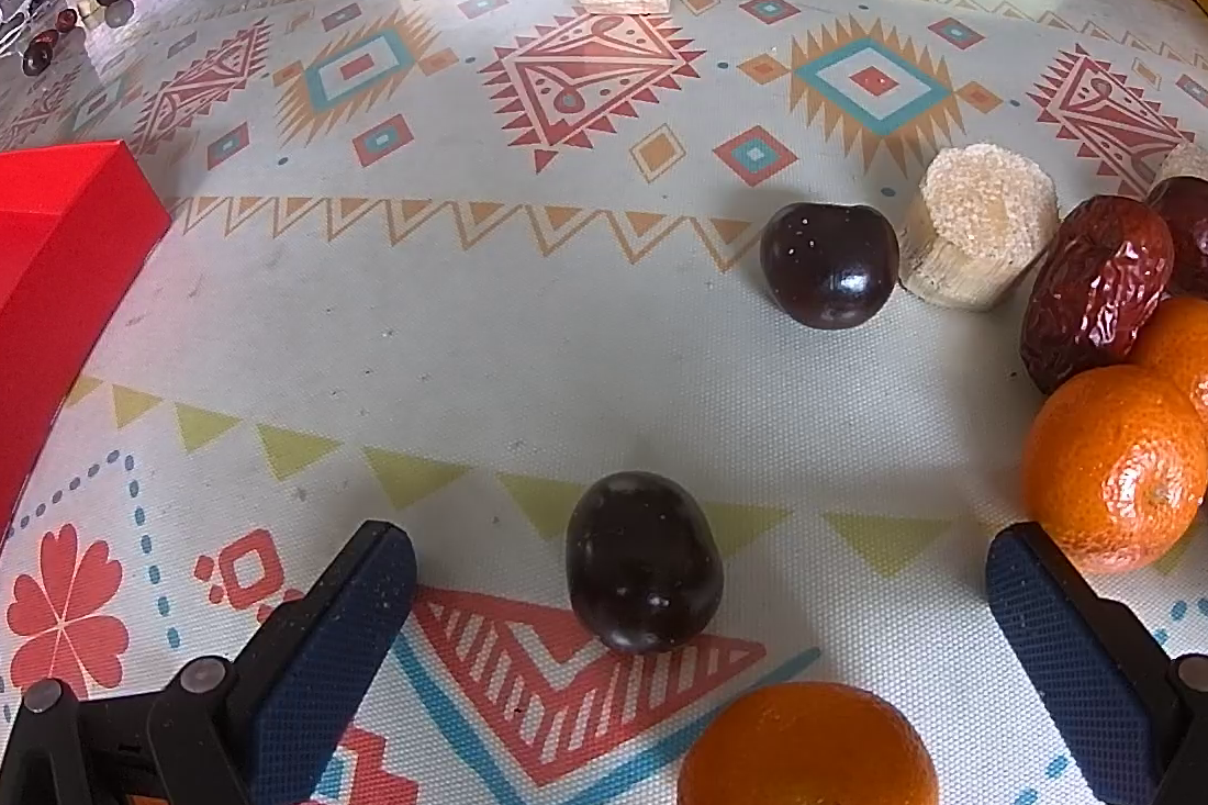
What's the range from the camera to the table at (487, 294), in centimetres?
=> 15.0 centimetres.
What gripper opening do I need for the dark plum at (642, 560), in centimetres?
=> 2.3 centimetres.
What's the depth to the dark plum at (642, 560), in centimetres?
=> 9.2 centimetres.
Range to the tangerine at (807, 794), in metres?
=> 0.067 metres.
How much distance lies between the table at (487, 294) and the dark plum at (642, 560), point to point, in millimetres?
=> 82 millimetres.
